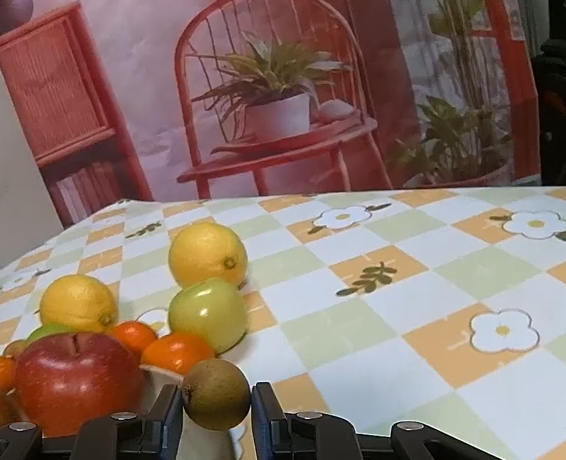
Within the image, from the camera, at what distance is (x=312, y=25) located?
953mm

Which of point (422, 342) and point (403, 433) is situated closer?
point (403, 433)

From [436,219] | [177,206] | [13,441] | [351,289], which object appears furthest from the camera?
[177,206]

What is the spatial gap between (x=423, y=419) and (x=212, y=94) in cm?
87.2

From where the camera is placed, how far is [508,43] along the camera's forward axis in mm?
1058

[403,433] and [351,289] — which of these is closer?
[403,433]

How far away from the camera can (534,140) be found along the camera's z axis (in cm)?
115.7

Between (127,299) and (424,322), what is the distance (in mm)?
254

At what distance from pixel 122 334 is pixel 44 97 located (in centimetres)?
79.3

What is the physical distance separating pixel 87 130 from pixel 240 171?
34.1 centimetres

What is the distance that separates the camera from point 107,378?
0.612ft

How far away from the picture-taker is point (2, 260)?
3.971ft

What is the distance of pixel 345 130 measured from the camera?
1040 mm

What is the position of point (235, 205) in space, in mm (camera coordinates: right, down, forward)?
(-58, -30, 571)

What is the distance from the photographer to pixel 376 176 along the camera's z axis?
3.578 feet

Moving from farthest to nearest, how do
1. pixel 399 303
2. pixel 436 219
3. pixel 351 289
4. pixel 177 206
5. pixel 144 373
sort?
pixel 177 206 > pixel 436 219 > pixel 351 289 > pixel 399 303 > pixel 144 373

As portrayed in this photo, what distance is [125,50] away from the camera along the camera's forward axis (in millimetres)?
873

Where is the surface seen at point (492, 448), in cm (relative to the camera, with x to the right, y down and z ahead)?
(8.9, 8.5, 16.0)

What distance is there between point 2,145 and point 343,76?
0.934 meters

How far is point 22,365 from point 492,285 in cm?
27.1

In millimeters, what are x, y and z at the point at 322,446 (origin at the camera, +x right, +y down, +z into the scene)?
(9, 42, 85)

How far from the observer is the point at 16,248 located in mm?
1214

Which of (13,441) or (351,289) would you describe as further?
(351,289)
